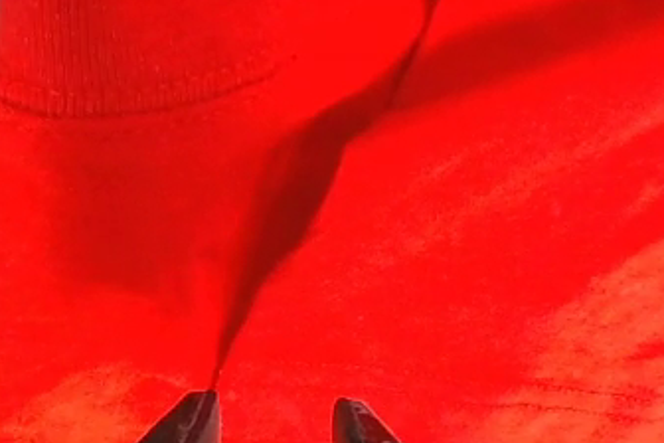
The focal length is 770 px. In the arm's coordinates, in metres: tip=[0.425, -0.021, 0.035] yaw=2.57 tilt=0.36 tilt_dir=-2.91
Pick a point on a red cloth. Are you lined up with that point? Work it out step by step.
Red cloth: at (508, 139)
Where the gripper would land: (252, 348)
Offset right in the picture ≈ 0.048 m
Offset up in the picture ≈ 0.047 m
Picture right, in the arm's axes = (cos(yaw), sin(yaw)) = (cos(2.57), sin(2.57)) = (-0.841, 0.541)
Picture up, in the arm's axes = (-sin(yaw), cos(yaw)) = (-0.541, -0.841)
Move = offset right · picture right + offset up · picture up = 0.048 · (-0.841, 0.541) + 0.047 · (-0.541, -0.841) = (-0.066, -0.014) m
Target = tip + move = (0.425, -0.021) + (-0.066, -0.014) = (0.359, -0.035) m
Distance to move = √((-0.066)² + (-0.014)²) = 0.067 m
Lined up (within 0.02 m)? 0.067 ≥ 0.02, so no
